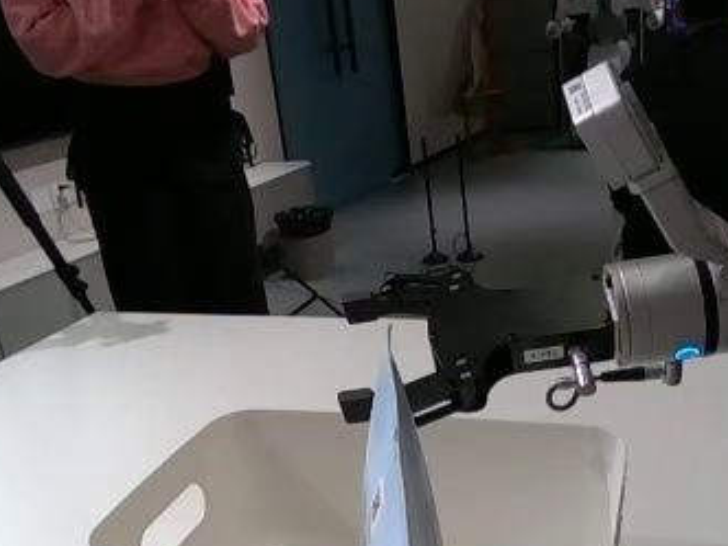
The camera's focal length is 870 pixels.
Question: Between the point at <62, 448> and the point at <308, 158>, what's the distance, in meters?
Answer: About 3.474 meters

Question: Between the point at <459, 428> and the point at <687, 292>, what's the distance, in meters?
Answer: About 0.207 meters

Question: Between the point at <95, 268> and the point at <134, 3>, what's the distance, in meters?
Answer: About 1.418 meters

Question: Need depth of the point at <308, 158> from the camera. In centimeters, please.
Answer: About 428.4 centimeters

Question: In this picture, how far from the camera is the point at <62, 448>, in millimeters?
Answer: About 888 millimeters

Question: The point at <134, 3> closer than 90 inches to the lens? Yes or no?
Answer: Yes

